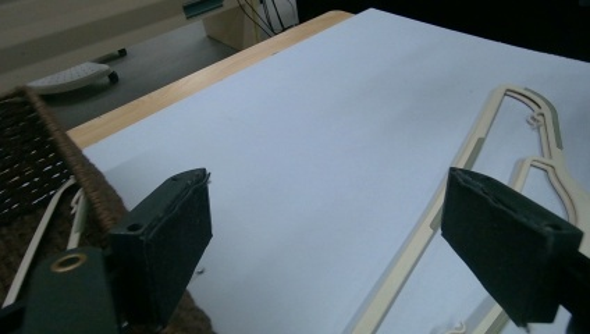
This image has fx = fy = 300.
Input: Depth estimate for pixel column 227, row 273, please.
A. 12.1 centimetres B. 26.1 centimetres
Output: B. 26.1 centimetres
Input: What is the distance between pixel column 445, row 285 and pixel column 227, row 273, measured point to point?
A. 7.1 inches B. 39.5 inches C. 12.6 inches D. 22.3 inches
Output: A. 7.1 inches
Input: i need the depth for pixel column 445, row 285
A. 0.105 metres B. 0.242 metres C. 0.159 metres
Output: B. 0.242 metres
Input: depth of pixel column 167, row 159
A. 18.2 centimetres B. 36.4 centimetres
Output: B. 36.4 centimetres
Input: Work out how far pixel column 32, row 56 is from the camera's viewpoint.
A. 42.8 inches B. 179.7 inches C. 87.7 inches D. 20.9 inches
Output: A. 42.8 inches
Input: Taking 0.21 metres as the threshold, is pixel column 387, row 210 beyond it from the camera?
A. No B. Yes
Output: B. Yes
